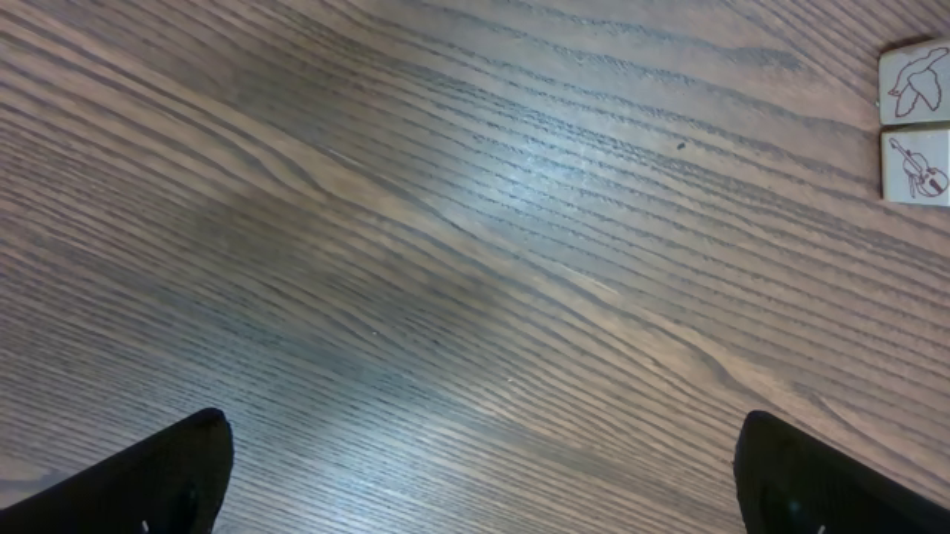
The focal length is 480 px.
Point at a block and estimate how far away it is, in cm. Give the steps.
Pixel: (915, 66)
Endpoints: (914, 45), (914, 122)
Size in the image = 122 - 45 = 77 px
True size ≈ 2.9 cm
Distance from the camera = focal length · true size / size in the image = 480 · 2.9 / 77 = 18.1 cm
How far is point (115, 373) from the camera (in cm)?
18.6
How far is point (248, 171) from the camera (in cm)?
17.7
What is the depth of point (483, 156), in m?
0.19
